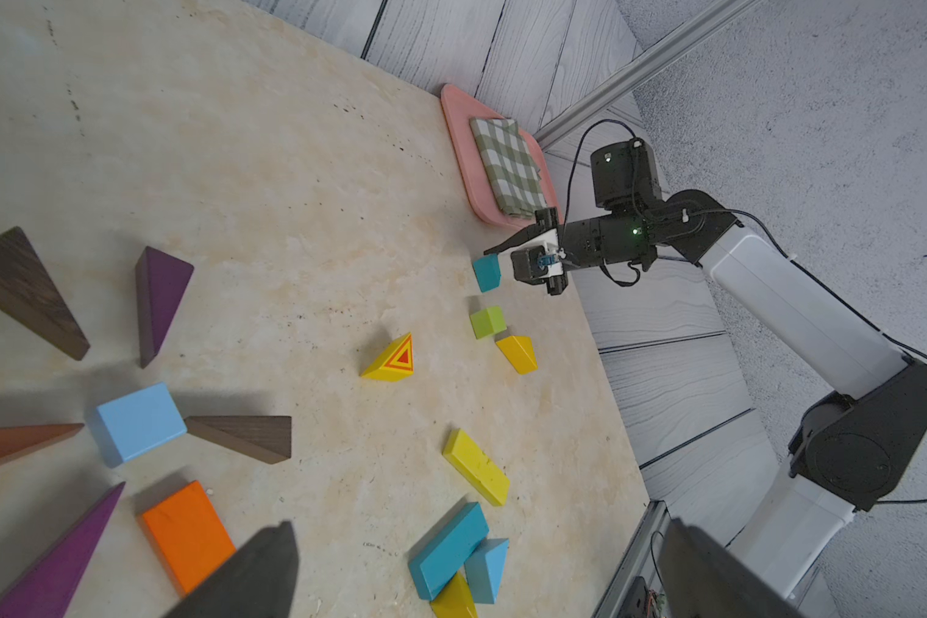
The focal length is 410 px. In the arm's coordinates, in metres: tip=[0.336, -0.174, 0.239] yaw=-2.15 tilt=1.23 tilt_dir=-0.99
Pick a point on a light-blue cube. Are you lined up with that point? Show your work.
Light-blue cube: pixel (143, 420)
Spot straight below the gripper: (167, 568)
Gap right in the picture ≈ -0.037 m
Gap up in the picture ≈ 0.061 m
Picture right, in the arm's axes = (cos(yaw), sin(yaw)) = (cos(-2.15), sin(-2.15)) = (-0.547, -0.837)
Picture up, in the arm's axes = (-sin(yaw), cos(yaw)) = (0.837, -0.547)
Move = gap right * picture right + gap up * picture up = -0.037 * (-0.547, -0.837) + 0.061 * (0.837, -0.547) = (0.071, -0.002) m
New position = tip + move = (0.336, -0.174) + (0.071, -0.002) = (0.407, -0.176) m
Distance to move = sqrt(0.071^2 + (-0.002)^2) = 0.071 m
Lined up (within 0.02 m)? 0.071 >= 0.02, so no
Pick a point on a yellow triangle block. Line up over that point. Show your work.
Yellow triangle block: pixel (390, 367)
Spot straight below the gripper: (167, 568)
Gap right in the picture ≈ 0.118 m
Gap up in the picture ≈ 0.142 m
Picture right, in the arm's axes = (cos(yaw), sin(yaw)) = (cos(-2.15), sin(-2.15)) = (-0.547, -0.837)
Picture up, in the arm's axes = (-sin(yaw), cos(yaw)) = (0.837, -0.547)
Move = gap right * picture right + gap up * picture up = 0.118 * (-0.547, -0.837) + 0.142 * (0.837, -0.547) = (0.054, -0.176) m
New position = tip + move = (0.336, -0.174) + (0.054, -0.176) = (0.390, -0.350) m
Distance to move = sqrt(0.054^2 + (-0.176)^2) = 0.184 m
Lined up to begin with (within 0.02 m)? 0.184 >= 0.02, so no
